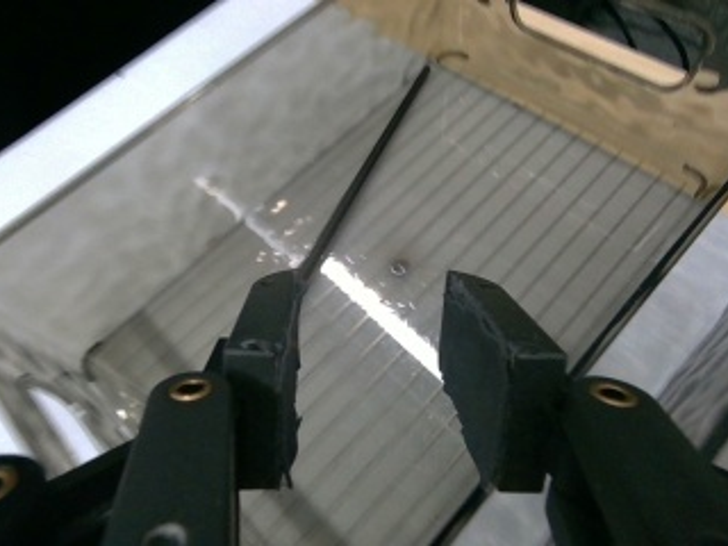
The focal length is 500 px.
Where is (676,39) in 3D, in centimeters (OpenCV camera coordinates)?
(12.3, -9.2, 20.5)

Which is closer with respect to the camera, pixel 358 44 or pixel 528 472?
pixel 528 472

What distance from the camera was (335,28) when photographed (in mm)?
212

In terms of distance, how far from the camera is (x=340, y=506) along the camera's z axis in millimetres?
176

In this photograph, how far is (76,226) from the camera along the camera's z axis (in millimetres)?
167

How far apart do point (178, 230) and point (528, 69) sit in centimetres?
18.9

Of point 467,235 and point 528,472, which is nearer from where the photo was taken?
point 528,472

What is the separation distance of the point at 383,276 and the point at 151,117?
0.558 ft

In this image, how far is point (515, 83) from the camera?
261 mm

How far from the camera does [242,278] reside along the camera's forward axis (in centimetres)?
22.1

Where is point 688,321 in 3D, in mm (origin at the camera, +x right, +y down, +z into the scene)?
(124, 19, 201)

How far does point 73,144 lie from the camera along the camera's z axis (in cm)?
26.9

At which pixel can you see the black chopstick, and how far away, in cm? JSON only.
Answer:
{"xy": [365, 171], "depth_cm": 24.3}

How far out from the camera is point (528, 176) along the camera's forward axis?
9.37 inches

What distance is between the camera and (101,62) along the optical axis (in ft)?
1.084

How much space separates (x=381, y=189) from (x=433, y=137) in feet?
0.135

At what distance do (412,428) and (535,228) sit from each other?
0.103 meters
